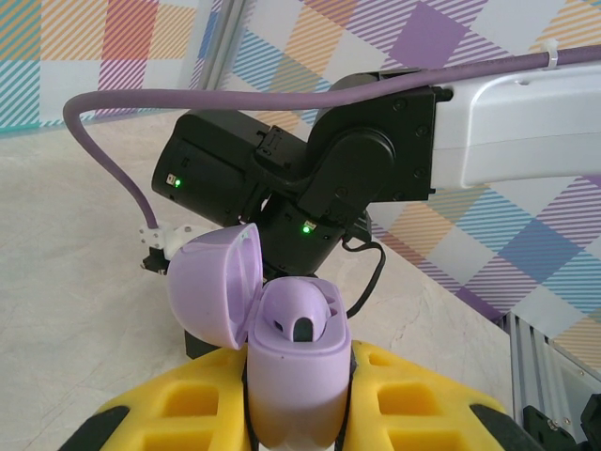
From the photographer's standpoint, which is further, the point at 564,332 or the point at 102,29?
the point at 564,332

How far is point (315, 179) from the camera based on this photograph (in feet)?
0.635

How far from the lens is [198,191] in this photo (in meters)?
0.225

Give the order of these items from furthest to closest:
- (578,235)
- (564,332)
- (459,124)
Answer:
(564,332) → (578,235) → (459,124)

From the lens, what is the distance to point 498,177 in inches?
7.63

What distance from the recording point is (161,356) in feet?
1.082

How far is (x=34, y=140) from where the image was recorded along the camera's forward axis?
0.462 m

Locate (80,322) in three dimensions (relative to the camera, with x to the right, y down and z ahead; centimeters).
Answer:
(-18.9, 8.4, 32.1)

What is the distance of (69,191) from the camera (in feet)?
1.400

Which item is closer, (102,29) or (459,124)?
(459,124)

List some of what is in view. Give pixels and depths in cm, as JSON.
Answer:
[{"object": "lilac charging case", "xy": [293, 371], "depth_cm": 6.2}]

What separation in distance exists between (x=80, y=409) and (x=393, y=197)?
0.896 feet

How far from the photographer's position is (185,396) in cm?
6.8

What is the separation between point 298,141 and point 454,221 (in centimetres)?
50.6

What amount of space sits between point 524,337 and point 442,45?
50.5cm

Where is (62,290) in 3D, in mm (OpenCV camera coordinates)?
(-214, 59, 335)

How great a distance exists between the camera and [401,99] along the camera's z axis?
0.570 feet

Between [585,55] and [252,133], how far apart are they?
17.5 cm
